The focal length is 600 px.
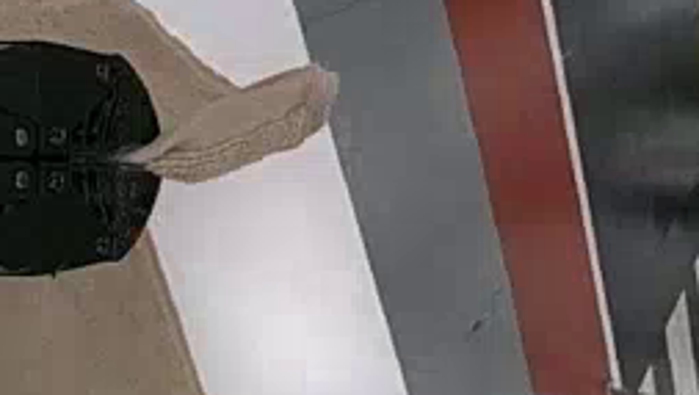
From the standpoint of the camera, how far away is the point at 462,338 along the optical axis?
220.6 centimetres

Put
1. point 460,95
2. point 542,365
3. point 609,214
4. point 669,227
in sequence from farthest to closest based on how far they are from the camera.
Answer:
point 669,227 → point 609,214 → point 542,365 → point 460,95

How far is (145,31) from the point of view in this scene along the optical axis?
388 mm

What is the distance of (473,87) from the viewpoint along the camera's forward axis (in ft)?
7.489

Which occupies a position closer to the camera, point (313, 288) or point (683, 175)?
point (313, 288)

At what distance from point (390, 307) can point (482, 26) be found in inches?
46.60

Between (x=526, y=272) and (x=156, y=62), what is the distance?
7.829 feet

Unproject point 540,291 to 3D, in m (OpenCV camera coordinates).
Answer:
(0.847, 0.415, 2.669)

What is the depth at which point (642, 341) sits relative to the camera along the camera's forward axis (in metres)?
3.651

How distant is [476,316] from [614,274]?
4.814 feet

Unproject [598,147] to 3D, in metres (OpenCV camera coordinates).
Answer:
(1.356, -0.272, 3.217)

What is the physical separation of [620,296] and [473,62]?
1893 mm

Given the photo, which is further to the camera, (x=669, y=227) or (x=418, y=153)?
(x=669, y=227)

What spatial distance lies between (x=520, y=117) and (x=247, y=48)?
225.4cm

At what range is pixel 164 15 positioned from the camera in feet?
1.409

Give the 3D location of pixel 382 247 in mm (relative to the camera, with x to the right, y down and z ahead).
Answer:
(104, 153, 1881)

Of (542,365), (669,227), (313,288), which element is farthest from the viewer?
(669,227)

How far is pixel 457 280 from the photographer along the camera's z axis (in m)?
2.190

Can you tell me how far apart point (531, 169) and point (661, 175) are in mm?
1942

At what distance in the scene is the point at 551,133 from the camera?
2780 millimetres

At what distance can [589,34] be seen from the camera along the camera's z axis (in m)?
3.174

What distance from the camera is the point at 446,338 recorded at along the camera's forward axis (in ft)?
6.978
